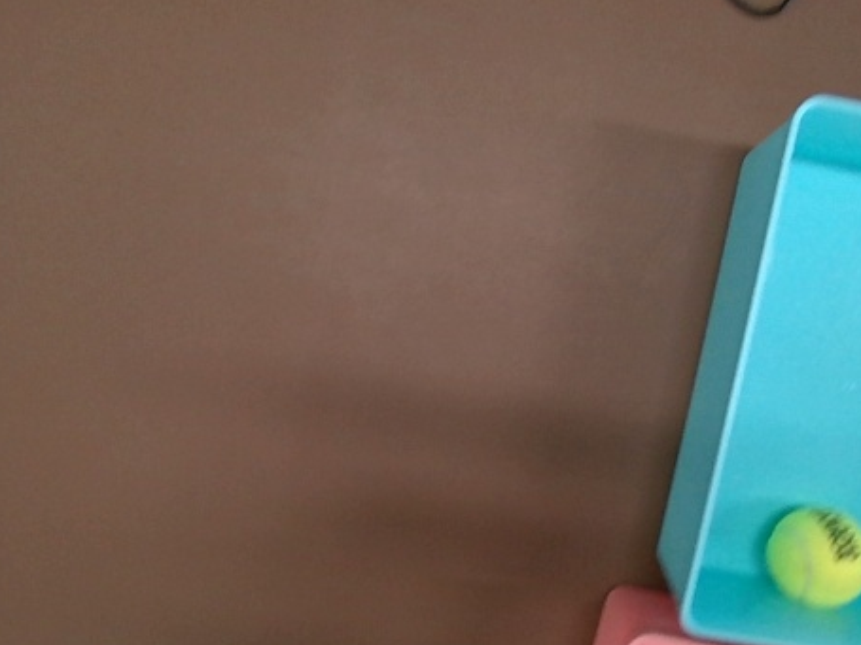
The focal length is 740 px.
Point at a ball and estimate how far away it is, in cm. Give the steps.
Pixel: (818, 551)
Edge pixels: (821, 507), (821, 606)
Apparent size = 606 − 507 = 99 px
Real size ≈ 6.7 cm
Depth = focal length × real size / apparent size = 740 × 6.7 / 99 = 50.1 cm
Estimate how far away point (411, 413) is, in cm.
52.5
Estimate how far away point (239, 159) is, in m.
0.49
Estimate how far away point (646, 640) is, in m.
0.46
